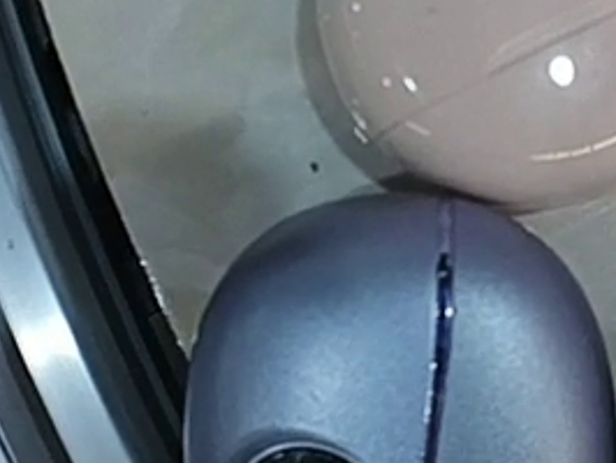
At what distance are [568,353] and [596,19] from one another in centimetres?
3.7

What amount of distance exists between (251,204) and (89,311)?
1.06 inches

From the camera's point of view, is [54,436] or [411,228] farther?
[54,436]

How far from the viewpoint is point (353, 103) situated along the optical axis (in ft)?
0.28

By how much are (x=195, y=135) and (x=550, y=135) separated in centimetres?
4.6

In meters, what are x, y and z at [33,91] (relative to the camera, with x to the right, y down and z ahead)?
(-0.038, -0.019, 0.105)

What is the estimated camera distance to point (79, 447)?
4.13 inches

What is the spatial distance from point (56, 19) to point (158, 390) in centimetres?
5.2

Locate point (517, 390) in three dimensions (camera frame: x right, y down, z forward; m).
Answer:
(0.019, 0.015, 0.070)

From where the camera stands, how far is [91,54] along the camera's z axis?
103mm

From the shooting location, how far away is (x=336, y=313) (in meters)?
0.07

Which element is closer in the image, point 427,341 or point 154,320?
point 427,341

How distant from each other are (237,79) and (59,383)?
48 mm

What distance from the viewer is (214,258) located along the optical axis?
102 millimetres

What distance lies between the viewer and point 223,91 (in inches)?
4.01

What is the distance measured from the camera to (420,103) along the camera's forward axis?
0.271 ft

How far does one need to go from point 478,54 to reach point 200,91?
0.04 metres

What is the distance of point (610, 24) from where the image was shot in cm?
8.0

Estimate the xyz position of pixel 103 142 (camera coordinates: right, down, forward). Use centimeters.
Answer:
(-2.7, -1.1, 10.3)

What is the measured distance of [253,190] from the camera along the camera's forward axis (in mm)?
102

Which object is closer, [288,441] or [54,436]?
[288,441]
